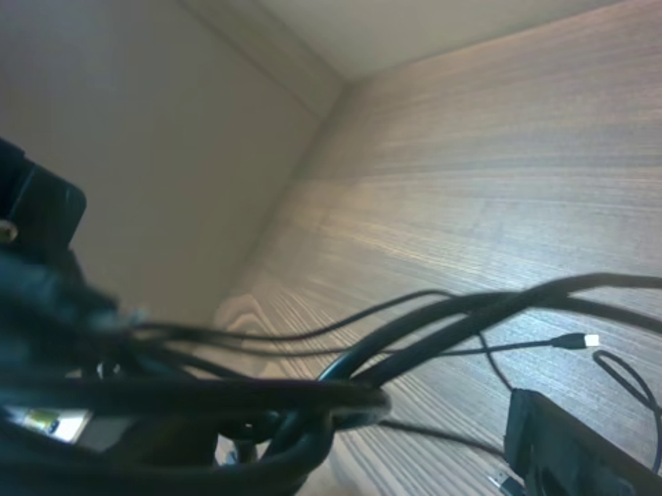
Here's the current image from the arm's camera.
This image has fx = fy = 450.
How far back from the lens is the spot at (610, 296)? Round it. about 14 in
Depth reading at the spot at (417, 222)? Round it. about 24 in
i need the depth for the spot at (566, 229)
Round it. about 17 in
How much extra depth does the spot at (145, 267) have over the spot at (592, 228)? Round it. about 22 in
Find which of the spot at (640, 189) and the spot at (148, 50) lies farther from the camera. the spot at (148, 50)
So how far is the spot at (566, 229) from the spot at (640, 189)? Round it. about 3 in
Any idea how far the spot at (610, 296) is from the spot at (592, 228)? Round it. about 3 in
